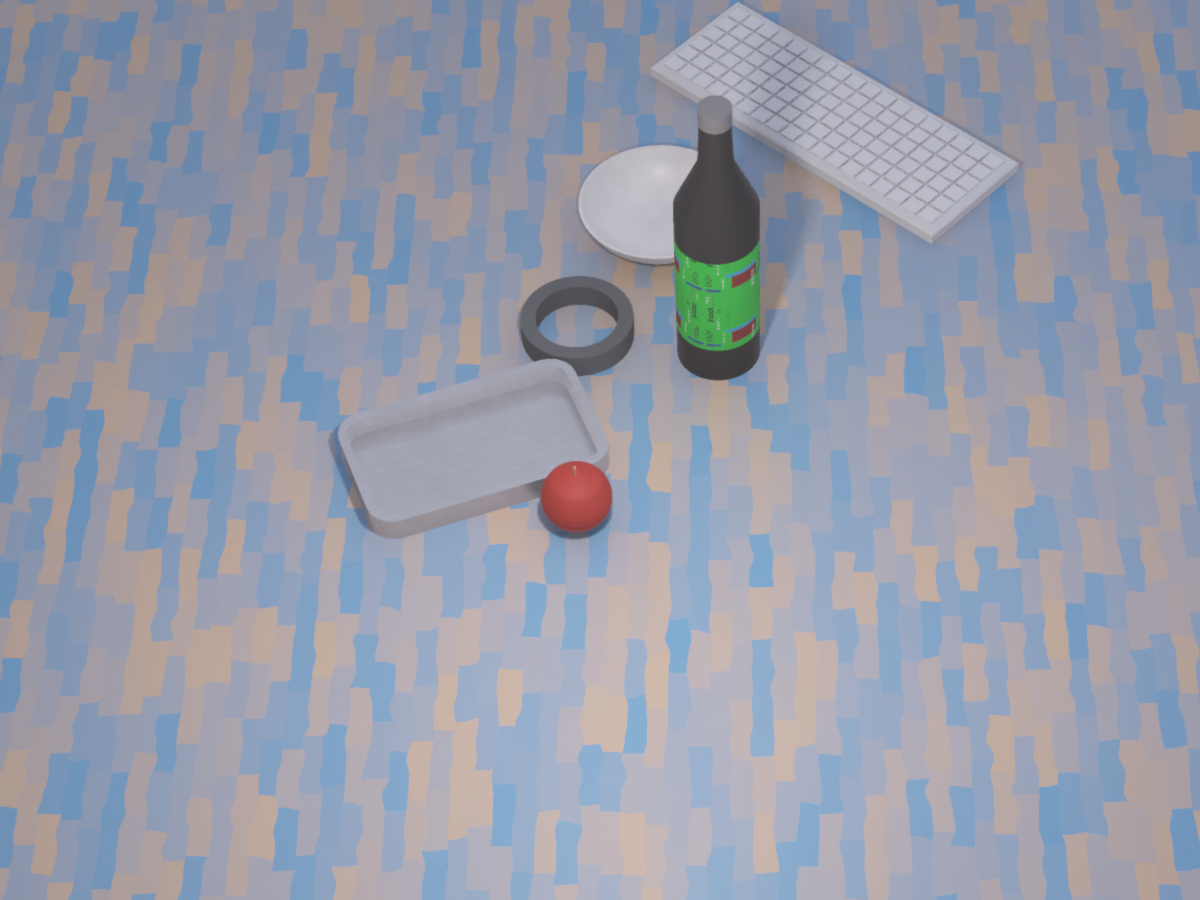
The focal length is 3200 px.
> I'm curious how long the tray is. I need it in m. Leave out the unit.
0.23
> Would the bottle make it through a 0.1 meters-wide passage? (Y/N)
Y
